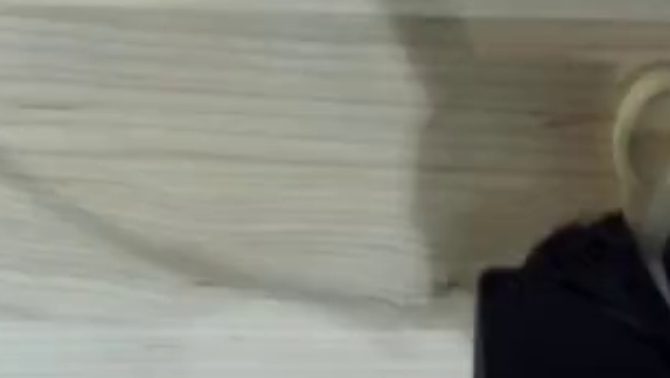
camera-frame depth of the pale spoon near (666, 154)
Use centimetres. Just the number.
19

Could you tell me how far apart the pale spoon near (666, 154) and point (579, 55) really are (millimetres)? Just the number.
38

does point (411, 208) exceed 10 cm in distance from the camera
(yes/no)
Yes

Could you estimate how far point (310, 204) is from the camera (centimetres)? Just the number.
21

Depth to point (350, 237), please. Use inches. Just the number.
8

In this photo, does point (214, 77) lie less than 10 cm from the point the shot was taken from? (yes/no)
No

